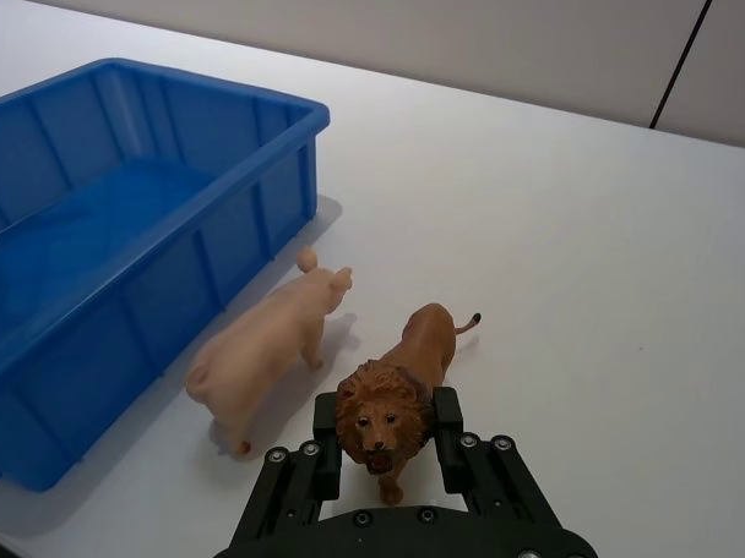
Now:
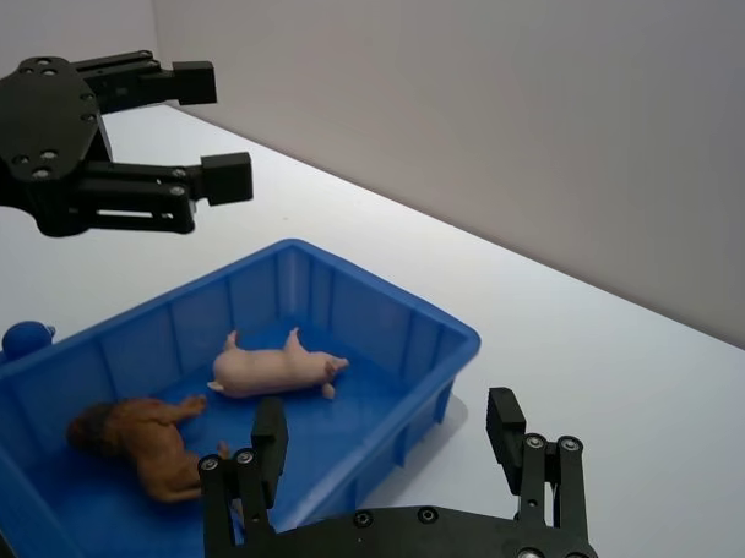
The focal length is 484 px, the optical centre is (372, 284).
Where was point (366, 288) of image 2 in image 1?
[201, 90]
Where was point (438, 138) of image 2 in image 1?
out of view
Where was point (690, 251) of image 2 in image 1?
[550, 27]
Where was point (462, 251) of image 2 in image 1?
[328, 79]
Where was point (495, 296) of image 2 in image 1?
[365, 111]
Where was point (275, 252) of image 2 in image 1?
[89, 73]
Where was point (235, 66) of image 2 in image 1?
out of view
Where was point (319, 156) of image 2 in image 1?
[157, 13]
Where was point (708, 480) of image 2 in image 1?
[580, 220]
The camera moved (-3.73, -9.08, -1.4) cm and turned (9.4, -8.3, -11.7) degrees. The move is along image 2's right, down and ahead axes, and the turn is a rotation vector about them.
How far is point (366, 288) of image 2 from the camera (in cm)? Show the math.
In image 1: (201, 90)
Lens distortion: small
With the camera's turn undone = (201, 90) rotated by (-9.4, 8.3, 11.7) degrees = (314, 161)
Disparity in y = 161 - 288 = -127 px
Pixels from centre = 161 - 284 = -123 px
Depth = (focal length × move down - pixels from centre × move ahead) / disparity = (484 × (-9.08) - (-123) × (-1.4)) / (-127) = (-4394.72 - 172.2) / (-127) = -4566.92 / (-127) = 36.0 cm
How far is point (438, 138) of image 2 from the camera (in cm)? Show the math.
In image 1: out of view, so can't triangulate
Depth by eye ≈ 57.8 cm
